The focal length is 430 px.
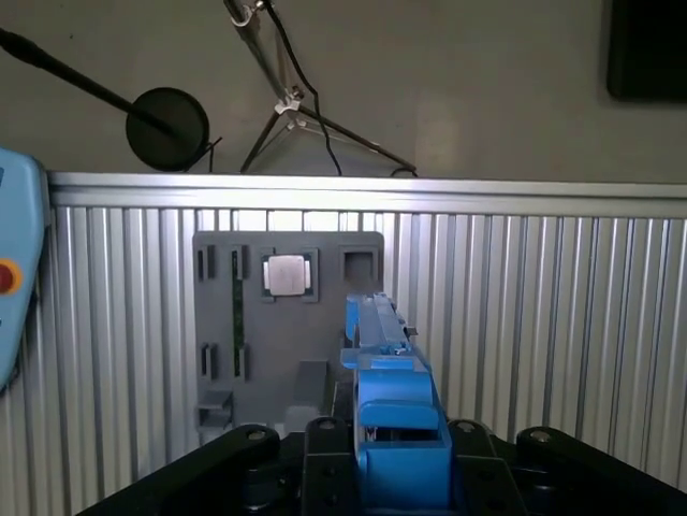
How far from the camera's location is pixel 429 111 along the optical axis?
1225 mm

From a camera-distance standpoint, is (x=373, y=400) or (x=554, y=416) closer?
(x=373, y=400)

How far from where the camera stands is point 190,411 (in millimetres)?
471

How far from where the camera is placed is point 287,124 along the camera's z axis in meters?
1.059

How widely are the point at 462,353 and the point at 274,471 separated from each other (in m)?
0.402

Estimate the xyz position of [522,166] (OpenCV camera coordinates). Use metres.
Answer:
(0.527, -0.288, 1.246)

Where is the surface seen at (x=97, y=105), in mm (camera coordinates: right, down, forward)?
(-711, -457, 1217)

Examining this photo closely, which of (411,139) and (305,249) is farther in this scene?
(411,139)

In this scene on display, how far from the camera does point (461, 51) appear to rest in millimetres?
1222

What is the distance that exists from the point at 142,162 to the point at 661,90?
1.499 metres

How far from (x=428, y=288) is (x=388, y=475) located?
0.379m

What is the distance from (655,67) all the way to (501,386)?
1.212 meters

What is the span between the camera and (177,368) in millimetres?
468

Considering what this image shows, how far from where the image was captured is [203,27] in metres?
1.198

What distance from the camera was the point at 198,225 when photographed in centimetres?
45.9

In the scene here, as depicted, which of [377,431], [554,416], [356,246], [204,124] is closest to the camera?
[377,431]

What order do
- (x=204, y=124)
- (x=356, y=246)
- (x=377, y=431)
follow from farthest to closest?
(x=204, y=124) > (x=356, y=246) > (x=377, y=431)

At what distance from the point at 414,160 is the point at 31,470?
1.083 metres

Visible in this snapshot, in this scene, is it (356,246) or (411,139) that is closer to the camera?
(356,246)

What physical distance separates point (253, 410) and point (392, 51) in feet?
3.617

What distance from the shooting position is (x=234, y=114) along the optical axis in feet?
3.975

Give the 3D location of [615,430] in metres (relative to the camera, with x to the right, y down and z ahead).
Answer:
(0.311, 0.190, 0.480)

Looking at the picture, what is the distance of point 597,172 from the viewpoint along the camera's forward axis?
1.253 meters
